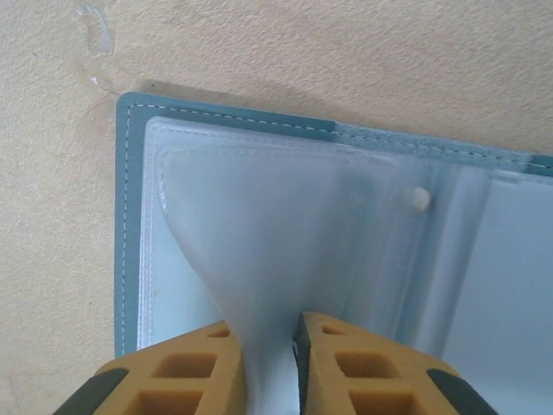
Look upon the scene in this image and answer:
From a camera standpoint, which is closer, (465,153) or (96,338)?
(465,153)

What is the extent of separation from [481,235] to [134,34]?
10.5 cm

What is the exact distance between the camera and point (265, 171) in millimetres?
92

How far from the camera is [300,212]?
0.093 meters

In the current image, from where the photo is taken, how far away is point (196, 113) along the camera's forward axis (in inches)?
3.64

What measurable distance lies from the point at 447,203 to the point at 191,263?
0.236ft

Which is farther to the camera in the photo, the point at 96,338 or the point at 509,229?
the point at 96,338

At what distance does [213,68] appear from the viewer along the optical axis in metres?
0.091

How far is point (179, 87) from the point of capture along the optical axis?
3.69 inches

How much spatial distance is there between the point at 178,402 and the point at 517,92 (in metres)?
0.095

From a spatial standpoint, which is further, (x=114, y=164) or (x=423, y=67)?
(x=114, y=164)

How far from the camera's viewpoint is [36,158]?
109 mm

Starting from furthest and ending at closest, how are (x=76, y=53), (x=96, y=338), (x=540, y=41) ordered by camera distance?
(x=96, y=338) > (x=76, y=53) > (x=540, y=41)

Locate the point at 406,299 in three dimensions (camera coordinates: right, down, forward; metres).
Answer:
(0.036, 0.025, 0.095)

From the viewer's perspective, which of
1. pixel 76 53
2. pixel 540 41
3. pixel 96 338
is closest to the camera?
pixel 540 41

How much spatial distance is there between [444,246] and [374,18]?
58 mm

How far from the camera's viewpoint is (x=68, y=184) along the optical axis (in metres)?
0.109

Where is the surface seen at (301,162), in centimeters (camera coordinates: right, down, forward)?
(0.6, -1.2, 9.0)

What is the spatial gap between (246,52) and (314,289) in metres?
0.066

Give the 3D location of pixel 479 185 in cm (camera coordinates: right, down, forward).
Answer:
(4.9, -0.5, 8.3)

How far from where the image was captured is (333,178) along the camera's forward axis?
0.294 ft

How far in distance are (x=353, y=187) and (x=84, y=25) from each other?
0.285ft

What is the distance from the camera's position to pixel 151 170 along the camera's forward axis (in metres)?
0.099
